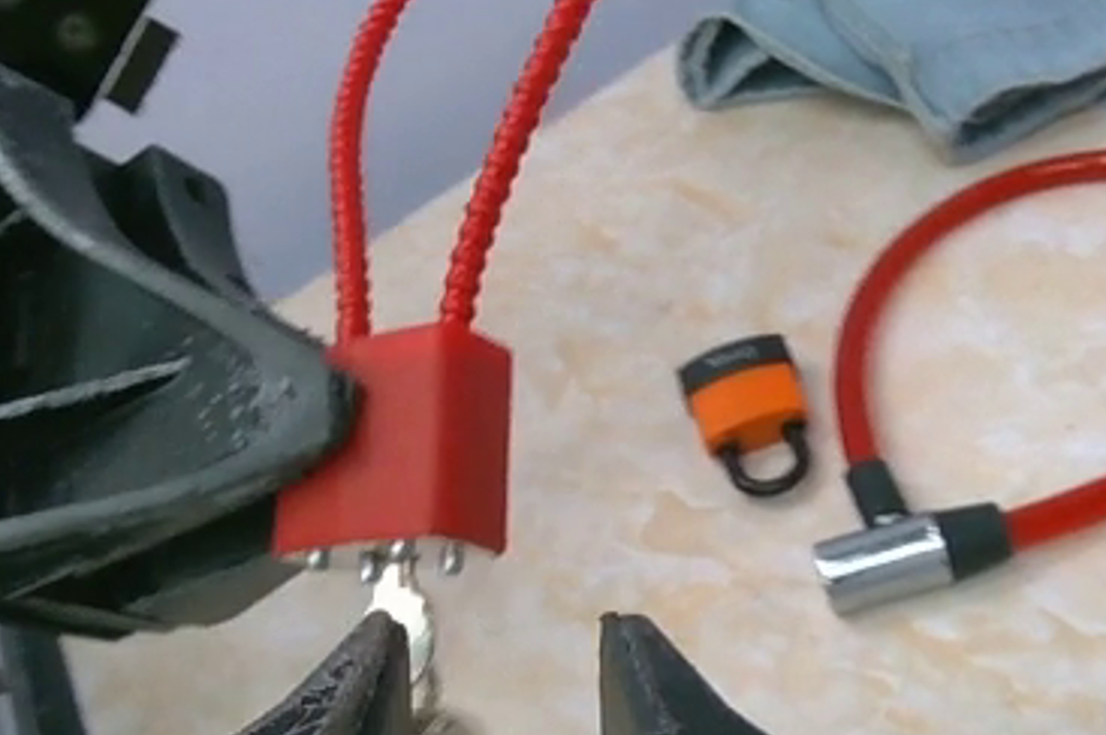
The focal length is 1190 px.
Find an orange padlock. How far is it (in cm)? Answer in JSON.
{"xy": [739, 390], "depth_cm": 45.6}
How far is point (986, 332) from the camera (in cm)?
46.0
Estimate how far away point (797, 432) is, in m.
0.446
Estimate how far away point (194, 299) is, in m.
0.181
